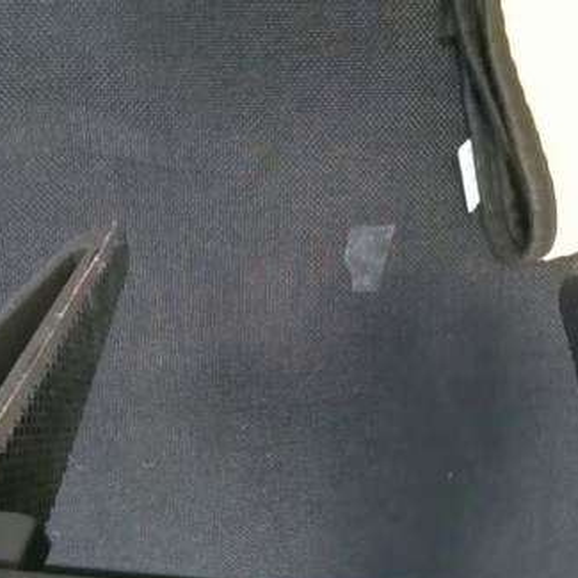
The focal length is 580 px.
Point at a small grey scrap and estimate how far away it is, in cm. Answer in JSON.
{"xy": [370, 239], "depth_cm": 22.0}
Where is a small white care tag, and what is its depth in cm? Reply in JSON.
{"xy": [465, 153], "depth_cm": 21.9}
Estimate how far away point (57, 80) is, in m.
0.194
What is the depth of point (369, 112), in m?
0.211
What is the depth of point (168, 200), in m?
0.206
